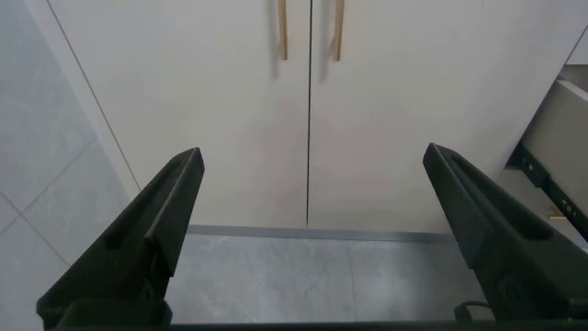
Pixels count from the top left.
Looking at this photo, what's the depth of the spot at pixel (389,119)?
54.4 centimetres
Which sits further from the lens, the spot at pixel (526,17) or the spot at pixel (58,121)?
The spot at pixel (58,121)
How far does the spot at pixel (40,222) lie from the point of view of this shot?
49.0 centimetres
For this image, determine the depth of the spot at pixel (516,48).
44.8 centimetres
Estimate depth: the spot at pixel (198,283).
76.7 centimetres
